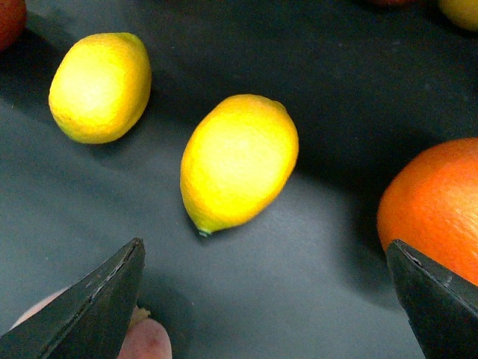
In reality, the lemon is 79 mm wide.
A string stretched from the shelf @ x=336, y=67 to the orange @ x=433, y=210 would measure 149 mm.
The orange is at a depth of 135 mm.
